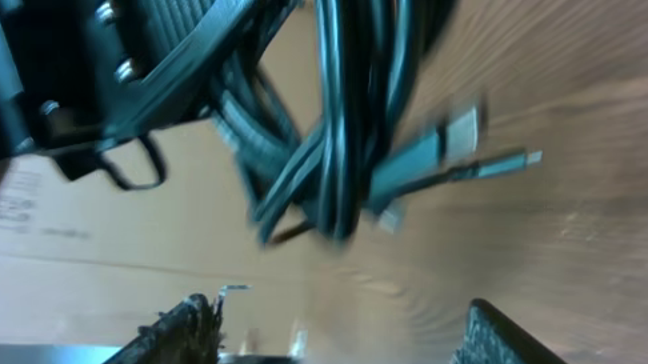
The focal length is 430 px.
- Which one is more distant from the lens: pixel x=618, y=283 or pixel x=307, y=334?
- pixel x=307, y=334
- Which object lies further away from the lens, pixel x=48, y=87 or pixel x=418, y=319?
- pixel x=418, y=319
- farther from camera: pixel x=200, y=70 than pixel x=590, y=214?
- nope
